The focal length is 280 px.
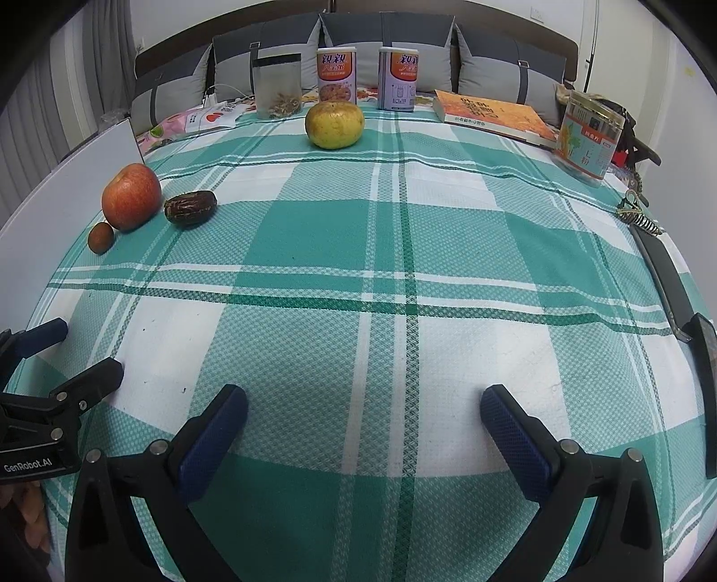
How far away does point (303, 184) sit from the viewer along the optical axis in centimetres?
20.9

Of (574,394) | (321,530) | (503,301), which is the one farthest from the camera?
(503,301)

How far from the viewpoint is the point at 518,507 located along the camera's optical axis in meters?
0.077

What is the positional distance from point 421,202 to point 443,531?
0.200 metres

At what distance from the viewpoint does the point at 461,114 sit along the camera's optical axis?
1.051 ft

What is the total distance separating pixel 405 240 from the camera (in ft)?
0.544

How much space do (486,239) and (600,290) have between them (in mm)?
97

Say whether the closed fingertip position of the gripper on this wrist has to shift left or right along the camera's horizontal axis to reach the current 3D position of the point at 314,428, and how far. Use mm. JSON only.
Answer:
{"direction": "left", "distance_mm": 20}

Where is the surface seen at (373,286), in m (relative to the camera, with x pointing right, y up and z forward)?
(0.006, 0.011, 0.143)

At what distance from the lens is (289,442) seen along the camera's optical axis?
0.097m

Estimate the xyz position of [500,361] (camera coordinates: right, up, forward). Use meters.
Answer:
(0.065, -0.025, 0.117)

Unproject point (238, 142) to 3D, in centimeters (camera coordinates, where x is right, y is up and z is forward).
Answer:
(-16.7, 22.2, 29.3)

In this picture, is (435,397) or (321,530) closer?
(321,530)

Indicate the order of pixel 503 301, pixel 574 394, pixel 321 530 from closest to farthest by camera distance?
pixel 321 530
pixel 574 394
pixel 503 301

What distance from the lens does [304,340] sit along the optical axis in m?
0.125

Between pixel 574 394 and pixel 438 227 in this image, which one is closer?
pixel 574 394

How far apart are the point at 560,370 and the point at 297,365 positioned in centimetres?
13.0

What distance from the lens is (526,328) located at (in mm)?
127

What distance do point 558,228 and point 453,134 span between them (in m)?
0.208

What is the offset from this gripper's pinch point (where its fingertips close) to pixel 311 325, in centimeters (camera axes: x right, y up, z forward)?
(-2.6, 2.8, 0.1)

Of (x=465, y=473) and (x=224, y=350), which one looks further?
(x=224, y=350)

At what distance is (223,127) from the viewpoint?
1.168 ft

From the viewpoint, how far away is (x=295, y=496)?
3.30 inches

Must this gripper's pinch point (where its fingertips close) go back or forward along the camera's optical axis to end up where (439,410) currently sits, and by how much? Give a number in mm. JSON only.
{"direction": "back", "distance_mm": 24}

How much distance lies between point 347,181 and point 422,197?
0.207 ft

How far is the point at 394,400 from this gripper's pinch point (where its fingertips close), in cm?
2.4

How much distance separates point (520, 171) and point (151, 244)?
1.206 ft
